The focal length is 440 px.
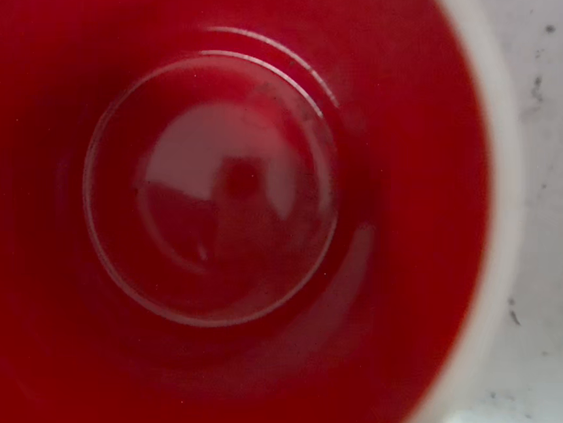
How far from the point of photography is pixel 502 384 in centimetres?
14.9

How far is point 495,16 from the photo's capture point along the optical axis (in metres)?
0.142

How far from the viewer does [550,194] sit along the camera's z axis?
0.146 m

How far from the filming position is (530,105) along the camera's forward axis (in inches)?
5.68
